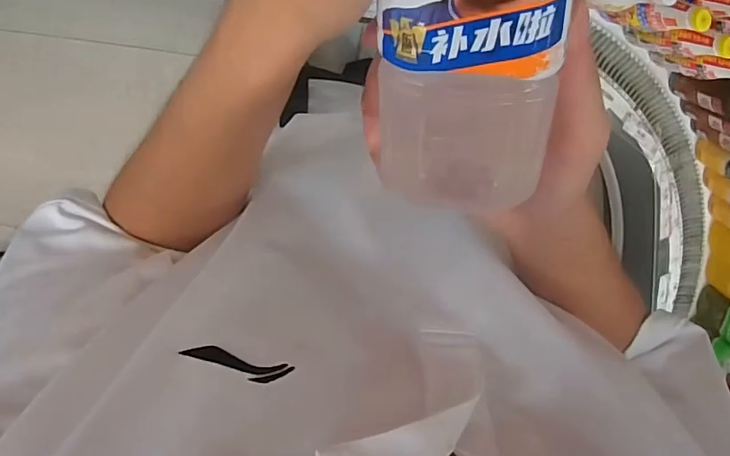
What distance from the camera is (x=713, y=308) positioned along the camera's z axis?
139.8cm

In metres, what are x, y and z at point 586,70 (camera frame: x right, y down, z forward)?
(0.082, -0.054, 0.182)

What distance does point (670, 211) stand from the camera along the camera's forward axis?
1.261 metres

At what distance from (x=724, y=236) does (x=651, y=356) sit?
117.4 cm

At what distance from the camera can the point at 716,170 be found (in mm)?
1147

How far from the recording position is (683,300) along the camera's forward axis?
56.96 inches

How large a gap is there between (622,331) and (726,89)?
84.1cm

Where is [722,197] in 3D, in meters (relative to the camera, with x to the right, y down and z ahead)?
(0.912, -0.034, 1.178)

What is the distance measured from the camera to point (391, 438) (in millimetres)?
183

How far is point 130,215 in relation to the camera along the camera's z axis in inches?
11.43

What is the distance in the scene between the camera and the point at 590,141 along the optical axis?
207 mm

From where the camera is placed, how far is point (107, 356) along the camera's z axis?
7.84 inches

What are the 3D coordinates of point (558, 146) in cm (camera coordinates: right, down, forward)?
(7.7, -3.0, 20.7)

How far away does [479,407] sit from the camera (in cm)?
24.2
